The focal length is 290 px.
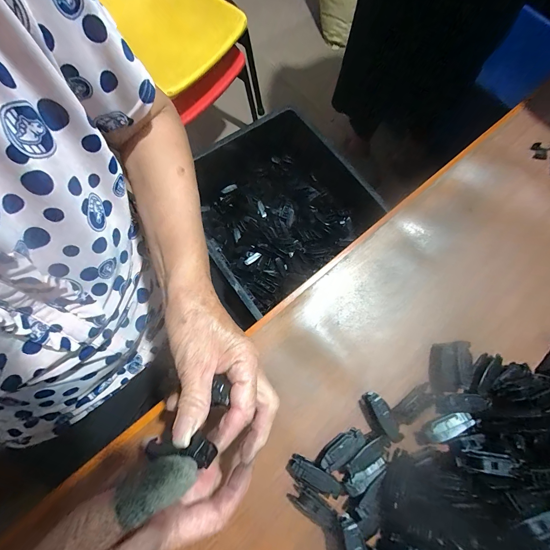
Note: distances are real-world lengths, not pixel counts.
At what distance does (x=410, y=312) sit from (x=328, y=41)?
1.473 m

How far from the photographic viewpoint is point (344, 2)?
1.175m

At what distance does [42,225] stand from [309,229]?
632mm

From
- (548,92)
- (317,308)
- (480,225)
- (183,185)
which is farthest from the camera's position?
(548,92)

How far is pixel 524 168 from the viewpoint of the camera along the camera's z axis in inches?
16.04

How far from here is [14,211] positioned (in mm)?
203

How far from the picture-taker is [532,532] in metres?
0.223

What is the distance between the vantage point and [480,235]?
1.218ft

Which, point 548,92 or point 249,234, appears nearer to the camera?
point 548,92

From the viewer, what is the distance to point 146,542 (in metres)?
0.166

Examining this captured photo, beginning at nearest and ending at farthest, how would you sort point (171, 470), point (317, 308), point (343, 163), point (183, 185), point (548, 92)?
point (171, 470) < point (183, 185) < point (317, 308) < point (548, 92) < point (343, 163)

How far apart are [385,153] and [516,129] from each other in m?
0.831

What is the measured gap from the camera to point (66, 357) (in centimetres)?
29.0

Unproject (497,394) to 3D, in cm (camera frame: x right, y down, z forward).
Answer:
(22.8, 12.3, 29.5)

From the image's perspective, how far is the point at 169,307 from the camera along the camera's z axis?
0.716 feet

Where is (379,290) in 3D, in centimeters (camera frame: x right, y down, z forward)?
(12.3, 1.8, 34.0)

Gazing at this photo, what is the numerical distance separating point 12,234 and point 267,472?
29.6 centimetres

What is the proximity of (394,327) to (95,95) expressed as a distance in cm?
35.4

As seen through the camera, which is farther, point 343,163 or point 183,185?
point 343,163

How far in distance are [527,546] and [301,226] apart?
672mm

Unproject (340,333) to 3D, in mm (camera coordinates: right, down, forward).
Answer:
(74, 66, 324)

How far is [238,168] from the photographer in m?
0.905

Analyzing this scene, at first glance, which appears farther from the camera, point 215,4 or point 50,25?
point 215,4
